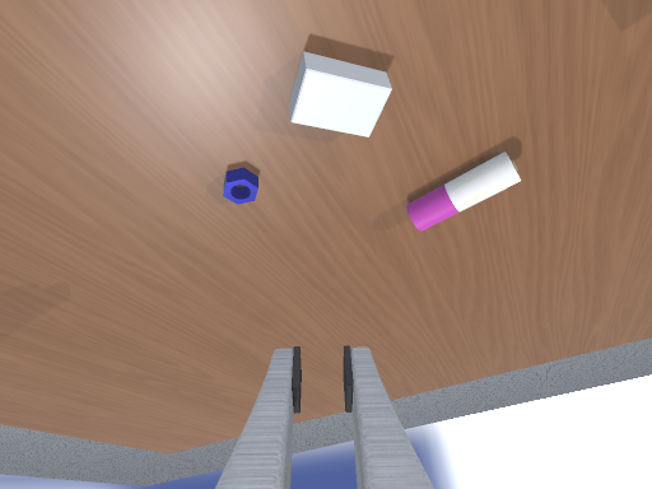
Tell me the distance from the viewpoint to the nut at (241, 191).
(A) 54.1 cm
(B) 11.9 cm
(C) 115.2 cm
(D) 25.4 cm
D

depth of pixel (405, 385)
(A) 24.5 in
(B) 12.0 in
A

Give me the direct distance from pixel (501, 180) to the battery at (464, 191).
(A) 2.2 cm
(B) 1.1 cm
A

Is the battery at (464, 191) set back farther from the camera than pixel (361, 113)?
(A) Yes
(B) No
A

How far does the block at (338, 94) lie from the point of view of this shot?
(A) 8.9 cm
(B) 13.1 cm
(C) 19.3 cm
C

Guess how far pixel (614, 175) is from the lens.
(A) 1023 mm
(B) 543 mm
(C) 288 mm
C

